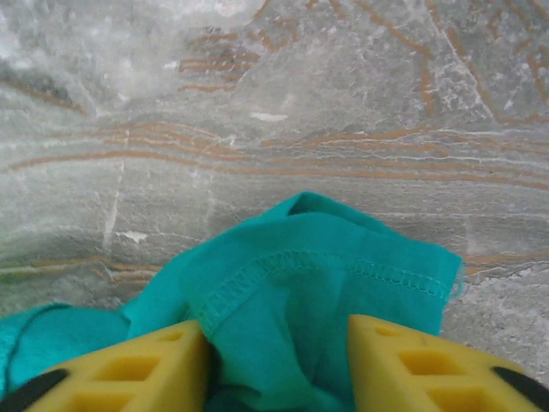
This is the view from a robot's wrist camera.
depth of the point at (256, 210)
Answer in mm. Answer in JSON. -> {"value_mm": 128}
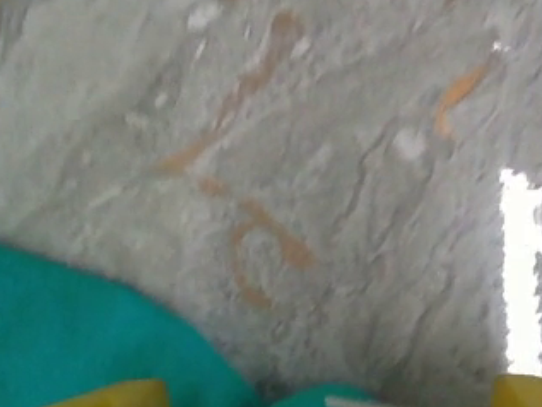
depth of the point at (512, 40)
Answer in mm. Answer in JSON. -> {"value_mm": 112}
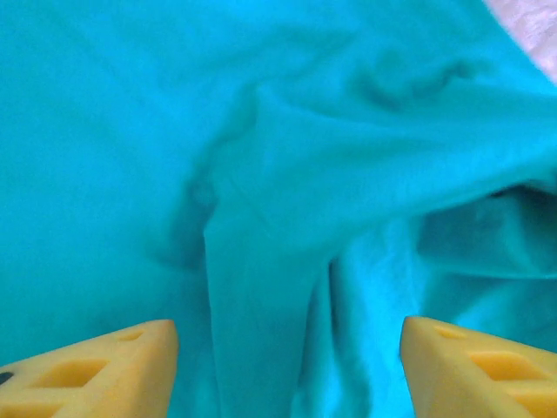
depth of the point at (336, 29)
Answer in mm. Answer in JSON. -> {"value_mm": 185}
